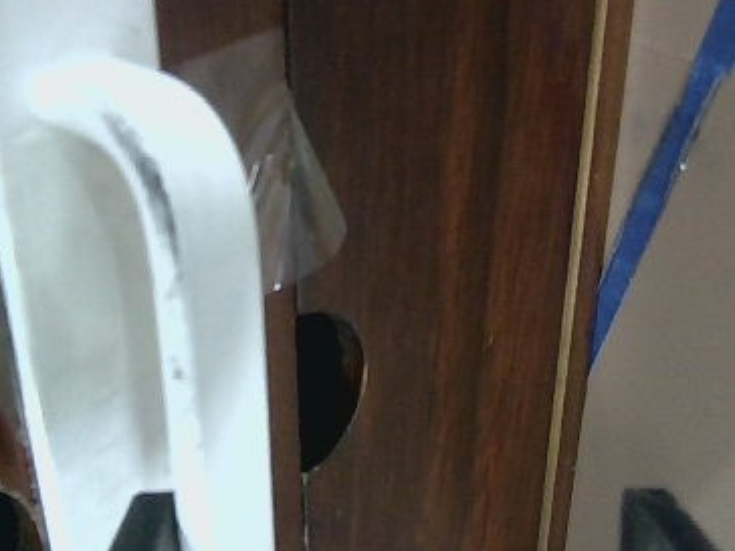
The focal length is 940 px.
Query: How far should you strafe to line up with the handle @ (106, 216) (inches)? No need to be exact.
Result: 2 in to the left.
